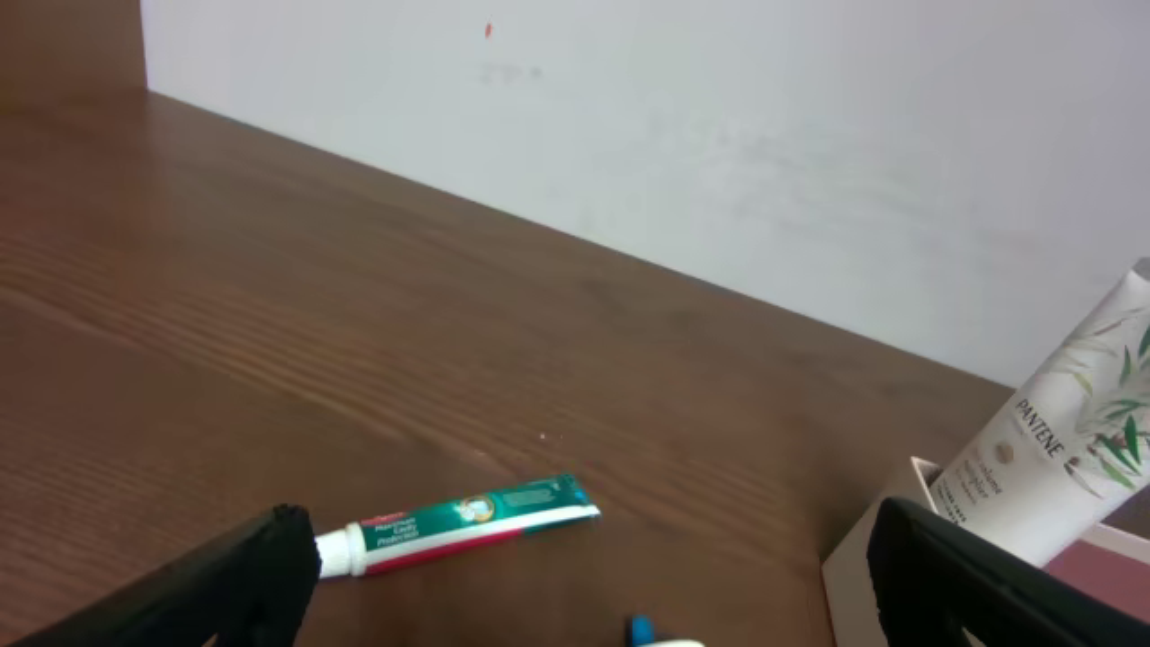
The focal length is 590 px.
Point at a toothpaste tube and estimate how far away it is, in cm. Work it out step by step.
Pixel: (459, 523)
Edges: (449, 501), (460, 548)
Size in pixels = sqrt((460 - 449)^2 + (548 - 501)^2) = 48 px
Real size: about 2.2 cm
Distance = focal length * real size / size in pixels = 590 * 2.2 / 48 = 27.0 cm
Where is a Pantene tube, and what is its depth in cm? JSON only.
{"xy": [1061, 452], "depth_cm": 21.7}
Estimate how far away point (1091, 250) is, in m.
0.54
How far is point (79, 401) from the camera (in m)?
0.28
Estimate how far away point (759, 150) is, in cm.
53.7
